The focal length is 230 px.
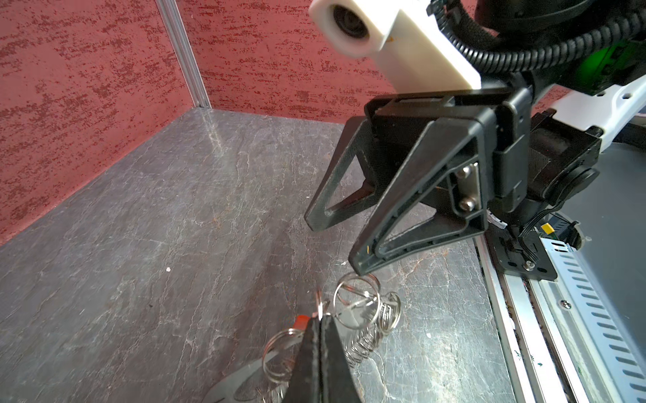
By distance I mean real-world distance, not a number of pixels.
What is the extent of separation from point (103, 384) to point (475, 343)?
1.299 feet

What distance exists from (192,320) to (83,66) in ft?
1.656

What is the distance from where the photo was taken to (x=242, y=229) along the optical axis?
36.4cm

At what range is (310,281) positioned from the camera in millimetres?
303

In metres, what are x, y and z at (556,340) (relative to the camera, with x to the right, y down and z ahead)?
(0.264, 0.146, 0.253)

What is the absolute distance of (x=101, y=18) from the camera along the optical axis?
45.0cm

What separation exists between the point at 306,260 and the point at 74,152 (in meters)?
0.499

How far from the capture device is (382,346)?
0.821 feet

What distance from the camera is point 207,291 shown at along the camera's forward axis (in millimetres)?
296

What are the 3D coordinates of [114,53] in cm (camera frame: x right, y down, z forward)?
(-43.5, -29.0, 47.9)

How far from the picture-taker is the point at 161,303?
28.7cm

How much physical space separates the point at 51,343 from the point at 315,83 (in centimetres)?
64.2

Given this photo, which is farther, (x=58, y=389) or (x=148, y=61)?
(x=148, y=61)

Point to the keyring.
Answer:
[356, 304]

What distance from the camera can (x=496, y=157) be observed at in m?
0.111

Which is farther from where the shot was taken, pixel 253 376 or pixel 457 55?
pixel 253 376

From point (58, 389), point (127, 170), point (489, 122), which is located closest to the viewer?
point (489, 122)

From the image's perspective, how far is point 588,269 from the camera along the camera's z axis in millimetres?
308
